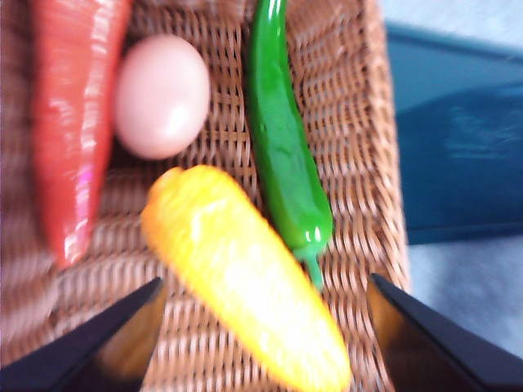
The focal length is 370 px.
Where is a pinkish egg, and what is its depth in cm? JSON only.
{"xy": [161, 95], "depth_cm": 16.2}
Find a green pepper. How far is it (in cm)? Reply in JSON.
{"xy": [287, 156], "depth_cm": 19.2}
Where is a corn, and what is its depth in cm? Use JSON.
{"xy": [245, 274], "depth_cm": 16.1}
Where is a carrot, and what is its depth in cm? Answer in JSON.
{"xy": [73, 123], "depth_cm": 15.4}
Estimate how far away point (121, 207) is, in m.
0.188
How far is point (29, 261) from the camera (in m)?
0.158
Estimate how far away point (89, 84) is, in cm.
15.3
